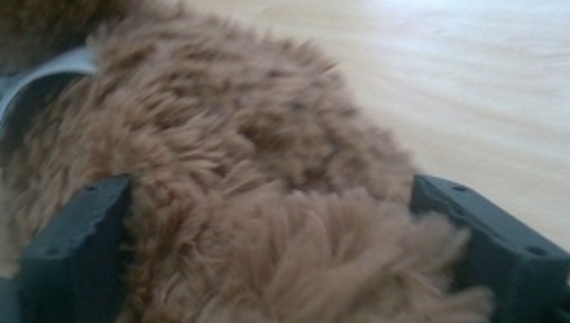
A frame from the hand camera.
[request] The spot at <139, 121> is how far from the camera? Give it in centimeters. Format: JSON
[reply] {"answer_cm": 9.9}
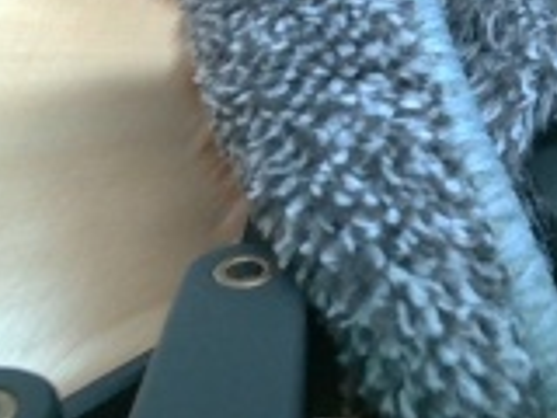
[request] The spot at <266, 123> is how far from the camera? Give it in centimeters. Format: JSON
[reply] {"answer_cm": 8.3}
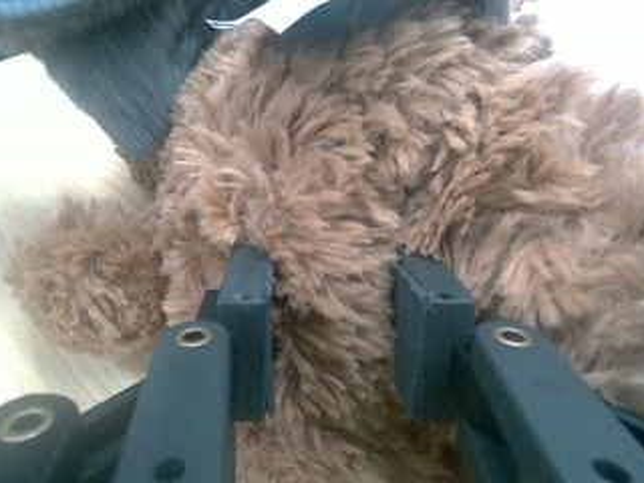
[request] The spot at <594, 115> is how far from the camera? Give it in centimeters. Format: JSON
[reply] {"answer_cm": 9.4}
